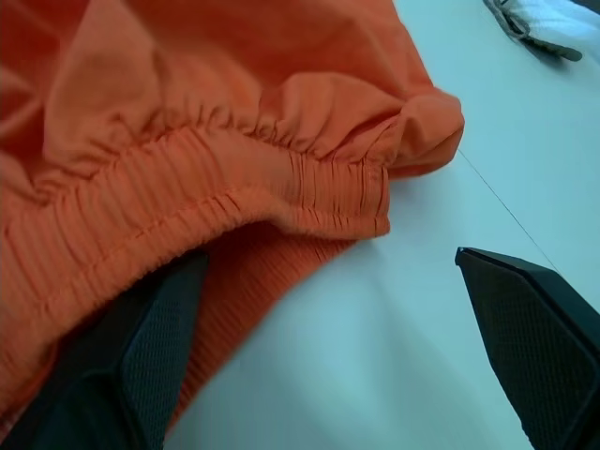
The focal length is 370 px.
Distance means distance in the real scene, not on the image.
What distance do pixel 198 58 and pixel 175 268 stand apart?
6.6 centimetres

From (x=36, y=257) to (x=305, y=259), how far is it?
7.3 cm

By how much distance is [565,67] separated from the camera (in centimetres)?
42.4

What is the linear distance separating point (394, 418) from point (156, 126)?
4.84 inches

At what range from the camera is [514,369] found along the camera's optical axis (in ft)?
0.248

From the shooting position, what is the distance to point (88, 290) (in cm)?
6.6

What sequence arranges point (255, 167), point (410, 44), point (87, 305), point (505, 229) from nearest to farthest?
1. point (87, 305)
2. point (255, 167)
3. point (410, 44)
4. point (505, 229)

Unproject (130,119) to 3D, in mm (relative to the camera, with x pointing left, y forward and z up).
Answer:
(36, 79, 23)

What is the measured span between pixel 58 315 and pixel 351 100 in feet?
0.338

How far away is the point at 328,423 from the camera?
12.0cm

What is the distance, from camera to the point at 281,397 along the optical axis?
115 mm

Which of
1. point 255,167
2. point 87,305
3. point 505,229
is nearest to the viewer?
point 87,305

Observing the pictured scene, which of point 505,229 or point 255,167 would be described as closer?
point 255,167

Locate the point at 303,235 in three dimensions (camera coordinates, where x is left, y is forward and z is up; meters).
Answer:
(-0.002, 0.118, -0.003)

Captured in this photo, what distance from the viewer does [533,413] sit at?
6.9cm

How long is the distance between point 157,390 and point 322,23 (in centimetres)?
12.0

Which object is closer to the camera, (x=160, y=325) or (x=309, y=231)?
(x=160, y=325)

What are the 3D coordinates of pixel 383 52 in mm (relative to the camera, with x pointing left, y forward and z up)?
(-34, 140, 66)

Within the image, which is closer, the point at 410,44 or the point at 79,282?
the point at 79,282

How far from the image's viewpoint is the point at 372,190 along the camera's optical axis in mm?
124

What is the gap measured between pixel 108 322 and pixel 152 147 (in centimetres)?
3.7

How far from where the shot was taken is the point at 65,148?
2.91 inches

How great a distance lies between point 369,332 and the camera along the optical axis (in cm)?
14.2
